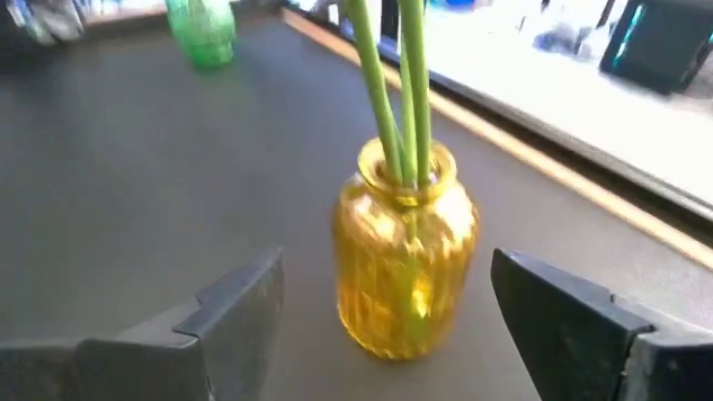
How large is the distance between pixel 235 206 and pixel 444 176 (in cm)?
16.6

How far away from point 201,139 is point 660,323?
1.041ft

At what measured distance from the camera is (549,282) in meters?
0.079

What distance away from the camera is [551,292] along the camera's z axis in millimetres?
77

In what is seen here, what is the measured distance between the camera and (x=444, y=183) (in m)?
0.129

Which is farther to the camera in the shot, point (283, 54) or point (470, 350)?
point (283, 54)

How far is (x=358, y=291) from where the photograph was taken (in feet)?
0.488

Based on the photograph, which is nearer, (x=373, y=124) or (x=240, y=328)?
(x=240, y=328)

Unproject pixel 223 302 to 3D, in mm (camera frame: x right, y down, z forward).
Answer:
(-26, 20, 71)

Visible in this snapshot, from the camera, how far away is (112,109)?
0.344 meters

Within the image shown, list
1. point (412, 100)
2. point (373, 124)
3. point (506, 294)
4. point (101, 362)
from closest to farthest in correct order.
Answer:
point (101, 362)
point (506, 294)
point (412, 100)
point (373, 124)

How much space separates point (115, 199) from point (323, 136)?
16.0cm

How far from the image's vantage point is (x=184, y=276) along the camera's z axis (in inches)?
8.26

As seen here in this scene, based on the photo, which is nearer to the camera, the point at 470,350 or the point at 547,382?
the point at 547,382

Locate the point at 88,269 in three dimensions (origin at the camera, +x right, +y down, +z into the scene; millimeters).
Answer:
(-155, 40, 213)

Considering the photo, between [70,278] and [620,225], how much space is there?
0.341 meters

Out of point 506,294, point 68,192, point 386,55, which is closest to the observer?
point 506,294

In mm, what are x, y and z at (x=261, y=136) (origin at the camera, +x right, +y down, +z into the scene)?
(-80, -54, 312)

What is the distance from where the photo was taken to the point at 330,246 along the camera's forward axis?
0.741 feet

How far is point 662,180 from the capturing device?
248mm

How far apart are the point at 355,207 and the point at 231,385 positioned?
0.077m

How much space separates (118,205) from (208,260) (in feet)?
0.288

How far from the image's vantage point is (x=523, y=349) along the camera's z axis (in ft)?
0.293
